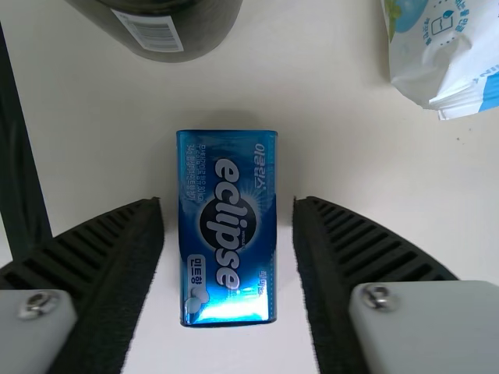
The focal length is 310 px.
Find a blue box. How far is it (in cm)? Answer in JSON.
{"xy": [228, 220], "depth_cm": 10.6}
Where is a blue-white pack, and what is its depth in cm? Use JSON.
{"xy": [444, 44], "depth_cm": 10.1}
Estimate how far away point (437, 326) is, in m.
0.054
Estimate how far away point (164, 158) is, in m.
0.138
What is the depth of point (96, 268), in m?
0.077
